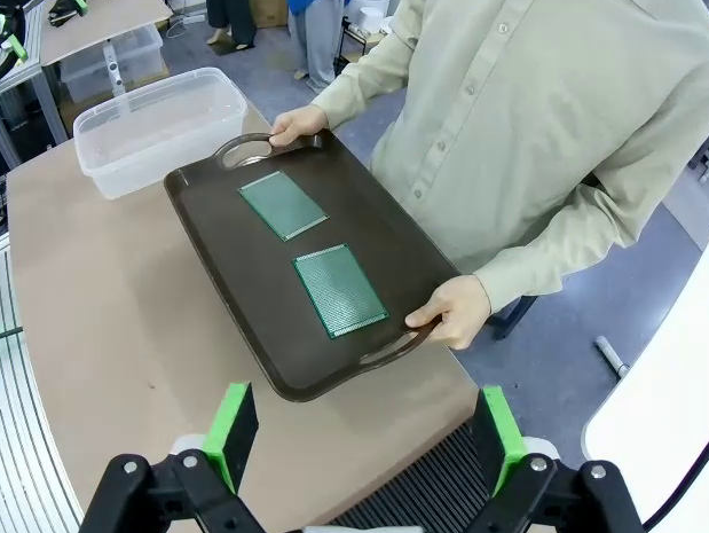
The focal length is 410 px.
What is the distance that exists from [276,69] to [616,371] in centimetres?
259.0

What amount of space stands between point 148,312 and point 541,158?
0.592 meters

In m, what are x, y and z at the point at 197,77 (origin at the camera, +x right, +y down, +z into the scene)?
(-0.325, -0.394, 0.746)

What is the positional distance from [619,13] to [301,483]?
67.7 cm

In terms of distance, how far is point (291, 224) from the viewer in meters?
0.562

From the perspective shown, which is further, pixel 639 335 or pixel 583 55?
pixel 639 335

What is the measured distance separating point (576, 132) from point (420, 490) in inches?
19.17

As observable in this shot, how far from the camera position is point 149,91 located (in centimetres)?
70.1

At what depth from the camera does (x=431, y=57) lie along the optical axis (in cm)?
51.4

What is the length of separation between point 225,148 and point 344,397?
0.407 m

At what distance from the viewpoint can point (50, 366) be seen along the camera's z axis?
496mm

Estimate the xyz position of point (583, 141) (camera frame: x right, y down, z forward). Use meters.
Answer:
(0.269, -0.149, 0.415)

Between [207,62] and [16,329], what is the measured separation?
231.6 cm

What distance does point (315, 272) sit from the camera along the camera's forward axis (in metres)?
0.524

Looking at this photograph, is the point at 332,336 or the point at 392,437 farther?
the point at 392,437

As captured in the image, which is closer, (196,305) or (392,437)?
(392,437)

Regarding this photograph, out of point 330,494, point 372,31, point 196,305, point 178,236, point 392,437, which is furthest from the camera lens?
point 372,31

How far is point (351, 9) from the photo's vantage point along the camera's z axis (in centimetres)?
230.8

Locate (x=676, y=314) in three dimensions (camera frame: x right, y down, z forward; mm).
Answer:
(747, 105, 739)

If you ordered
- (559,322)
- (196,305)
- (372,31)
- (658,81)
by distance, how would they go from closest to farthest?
(658,81) → (196,305) → (559,322) → (372,31)

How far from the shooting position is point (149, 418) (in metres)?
0.490

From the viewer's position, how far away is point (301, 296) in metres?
0.503

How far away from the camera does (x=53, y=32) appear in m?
1.238
